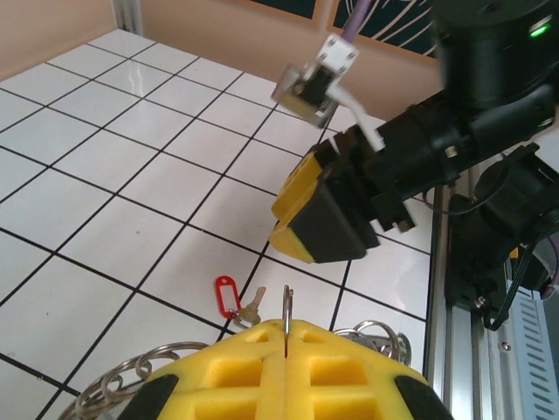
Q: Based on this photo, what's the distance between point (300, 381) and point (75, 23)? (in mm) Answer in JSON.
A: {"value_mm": 820}
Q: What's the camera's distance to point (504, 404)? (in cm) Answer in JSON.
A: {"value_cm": 33.5}
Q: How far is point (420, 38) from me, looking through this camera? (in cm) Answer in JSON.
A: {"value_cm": 60.7}
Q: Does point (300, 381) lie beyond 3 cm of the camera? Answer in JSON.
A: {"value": true}
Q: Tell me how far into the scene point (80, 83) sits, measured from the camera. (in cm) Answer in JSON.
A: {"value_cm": 57.7}
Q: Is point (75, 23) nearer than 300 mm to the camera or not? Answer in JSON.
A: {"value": false}
